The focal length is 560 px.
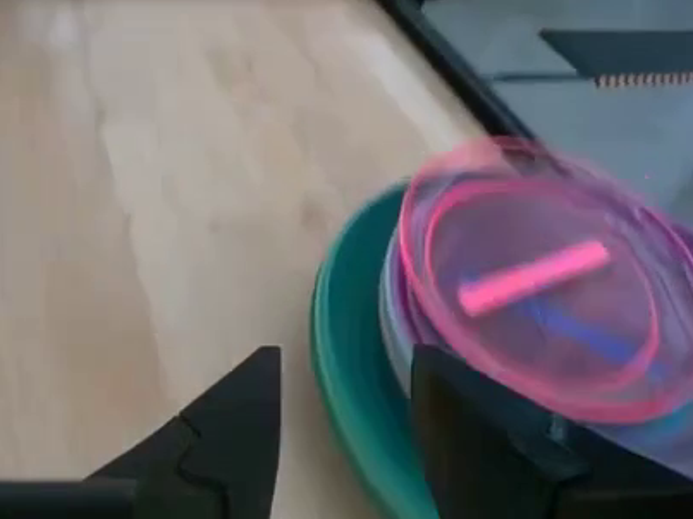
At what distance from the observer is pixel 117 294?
276 mm

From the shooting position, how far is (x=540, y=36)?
285.1 cm

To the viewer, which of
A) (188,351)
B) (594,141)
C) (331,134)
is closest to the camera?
(188,351)

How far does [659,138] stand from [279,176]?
2573mm

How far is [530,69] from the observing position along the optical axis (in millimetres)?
2588

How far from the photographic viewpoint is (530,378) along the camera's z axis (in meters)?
0.242

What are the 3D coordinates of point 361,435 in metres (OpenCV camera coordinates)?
(0.005, 0.067, 0.212)

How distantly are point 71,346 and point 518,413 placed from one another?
23.2 centimetres

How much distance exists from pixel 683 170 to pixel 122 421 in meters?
2.612

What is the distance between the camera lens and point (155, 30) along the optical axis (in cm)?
44.5

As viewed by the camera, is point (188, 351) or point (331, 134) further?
point (331, 134)

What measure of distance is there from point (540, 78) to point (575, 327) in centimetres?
255.1

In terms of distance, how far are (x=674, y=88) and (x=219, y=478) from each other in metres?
3.337

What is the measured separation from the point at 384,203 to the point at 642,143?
2.484 meters

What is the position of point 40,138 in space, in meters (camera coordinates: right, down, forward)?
(-0.192, -0.076, 0.331)

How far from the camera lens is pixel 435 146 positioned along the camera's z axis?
44.3 centimetres

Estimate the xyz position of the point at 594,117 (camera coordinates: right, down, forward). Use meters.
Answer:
(1.039, -0.601, 2.488)

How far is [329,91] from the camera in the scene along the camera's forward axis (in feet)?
1.490

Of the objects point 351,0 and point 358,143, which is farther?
point 351,0

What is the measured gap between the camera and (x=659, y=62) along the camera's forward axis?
297.5cm

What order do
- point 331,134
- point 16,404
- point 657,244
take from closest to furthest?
point 16,404
point 657,244
point 331,134

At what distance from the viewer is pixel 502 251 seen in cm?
29.9

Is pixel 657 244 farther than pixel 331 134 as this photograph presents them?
No
